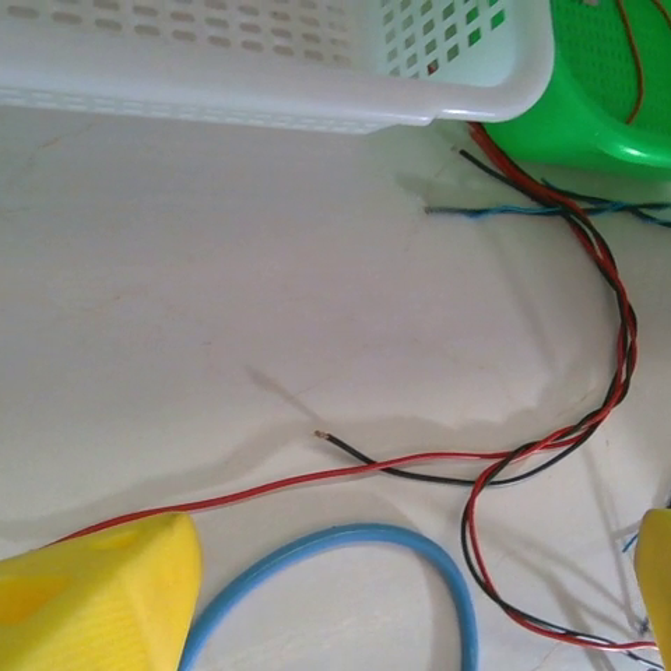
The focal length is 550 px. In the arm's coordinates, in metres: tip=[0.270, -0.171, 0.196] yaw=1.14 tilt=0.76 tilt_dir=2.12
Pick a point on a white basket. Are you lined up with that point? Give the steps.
White basket: at (241, 70)
Going straight down, the gripper lands at: (235, 469)
Gap right in the picture: about -0.021 m
Gap up in the picture: about 0.127 m
Picture right, in the arm's axes = (cos(yaw), sin(yaw)) = (cos(1.14), sin(1.14)) = (0.418, 0.909)
Picture up, in the arm's axes = (-sin(yaw), cos(yaw)) = (-0.909, 0.418)
Move = gap right * picture right + gap up * picture up = -0.021 * (0.418, 0.909) + 0.127 * (-0.909, 0.418) = (-0.124, 0.034) m
Target = tip + move = (0.270, -0.171) + (-0.124, 0.034) = (0.146, -0.137) m
Length of the move = sqrt((-0.124)^2 + 0.034^2) = 0.129 m
Lined up (within 0.02 m)? 0.129 >= 0.02, so no
